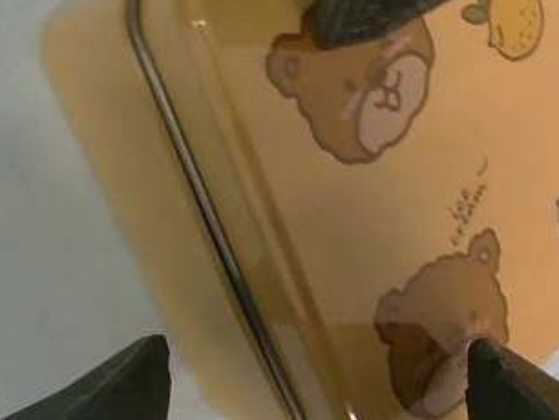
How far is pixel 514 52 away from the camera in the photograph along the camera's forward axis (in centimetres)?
16.8

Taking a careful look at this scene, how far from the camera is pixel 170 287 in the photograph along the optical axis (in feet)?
0.557

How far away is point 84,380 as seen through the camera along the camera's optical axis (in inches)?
4.59

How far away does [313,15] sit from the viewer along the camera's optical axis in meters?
0.134

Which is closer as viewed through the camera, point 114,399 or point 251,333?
point 114,399

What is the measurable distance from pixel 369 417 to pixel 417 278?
0.102 ft

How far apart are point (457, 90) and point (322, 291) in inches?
2.19

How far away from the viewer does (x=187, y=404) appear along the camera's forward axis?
192 millimetres

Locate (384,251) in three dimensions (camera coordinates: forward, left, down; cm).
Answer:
(14.6, -2.2, 0.9)

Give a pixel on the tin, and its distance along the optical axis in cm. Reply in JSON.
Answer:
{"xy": [459, 157], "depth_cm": 15.8}

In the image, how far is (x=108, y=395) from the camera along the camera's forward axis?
0.109 metres

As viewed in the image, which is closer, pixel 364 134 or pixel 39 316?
pixel 364 134

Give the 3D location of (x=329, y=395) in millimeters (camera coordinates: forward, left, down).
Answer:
(140, -10, 37)

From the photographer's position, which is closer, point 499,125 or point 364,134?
point 364,134

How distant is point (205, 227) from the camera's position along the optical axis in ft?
0.455

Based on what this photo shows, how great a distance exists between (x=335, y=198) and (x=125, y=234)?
63mm

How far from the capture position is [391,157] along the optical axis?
14.7 cm
